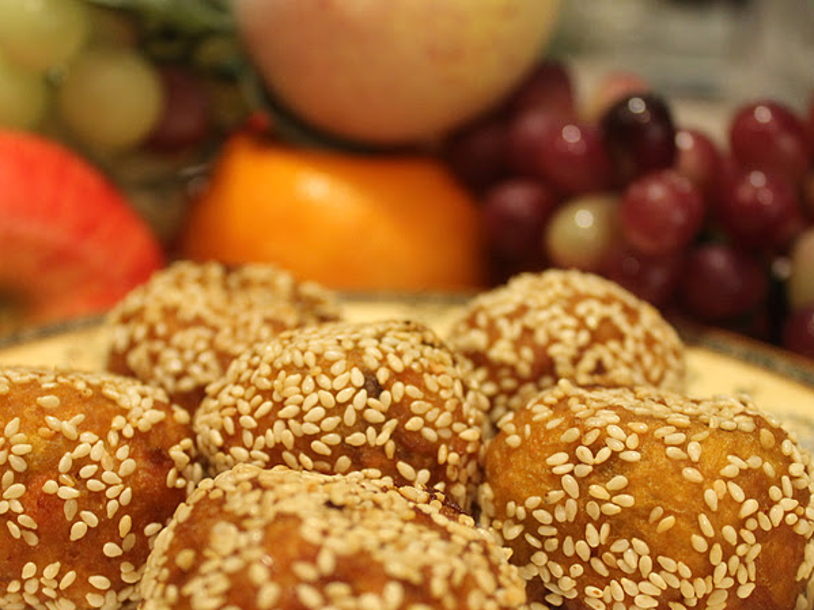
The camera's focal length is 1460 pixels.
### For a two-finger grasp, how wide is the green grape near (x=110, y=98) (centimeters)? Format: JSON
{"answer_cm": 2.3}

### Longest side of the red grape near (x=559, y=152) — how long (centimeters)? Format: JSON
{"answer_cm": 2.3}

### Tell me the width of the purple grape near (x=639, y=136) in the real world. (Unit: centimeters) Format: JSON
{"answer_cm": 1.8}

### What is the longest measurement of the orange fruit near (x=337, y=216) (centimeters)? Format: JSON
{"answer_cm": 6.5}

